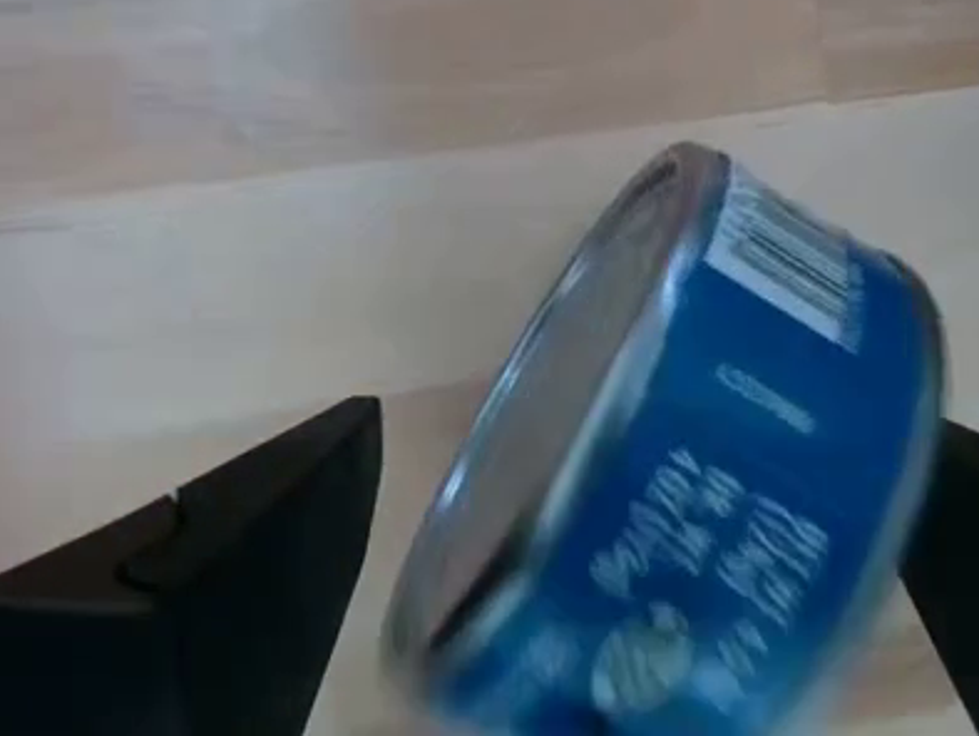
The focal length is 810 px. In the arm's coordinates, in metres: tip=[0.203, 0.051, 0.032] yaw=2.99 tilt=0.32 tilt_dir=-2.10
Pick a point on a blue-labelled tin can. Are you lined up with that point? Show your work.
Blue-labelled tin can: at (687, 473)
Where the gripper would land: (627, 429)
Offset right in the image ~ -0.003 m
Offset up in the image ~ 0.004 m
Image right, in the arm's axes = (cos(yaw), sin(yaw)) = (cos(2.99), sin(2.99)) = (-0.989, 0.151)
Image up, in the arm's axes = (-sin(yaw), cos(yaw)) = (-0.151, -0.989)
Move = offset right * image right + offset up * image up = -0.003 * (-0.989, 0.151) + 0.004 * (-0.151, -0.989) = (0.002, -0.004) m
Goal = tip + move = (0.203, 0.051) + (0.002, -0.004) = (0.205, 0.047) m
Distance to move = sqrt(0.002**2 + (-0.004)**2) = 0.004 m
Lined up (within 0.02 m)? 0.004 < 0.02, so yes
